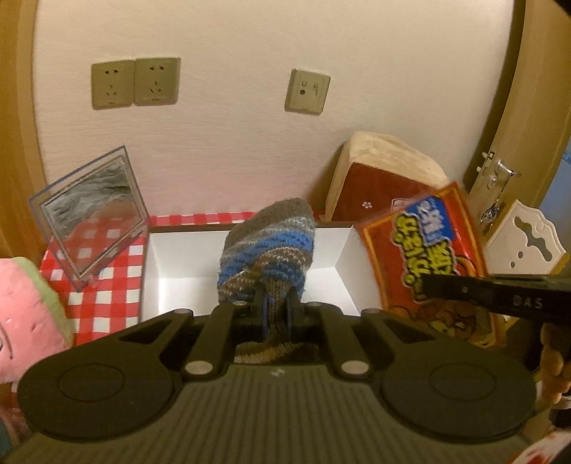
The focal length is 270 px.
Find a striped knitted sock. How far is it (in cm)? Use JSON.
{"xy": [268, 248], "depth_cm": 14.1}
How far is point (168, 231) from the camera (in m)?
0.367
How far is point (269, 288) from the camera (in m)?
0.129
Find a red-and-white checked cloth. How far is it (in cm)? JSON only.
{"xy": [106, 306], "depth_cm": 35.1}
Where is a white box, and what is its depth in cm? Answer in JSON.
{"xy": [181, 256], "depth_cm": 40.1}
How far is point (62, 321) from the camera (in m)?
0.247
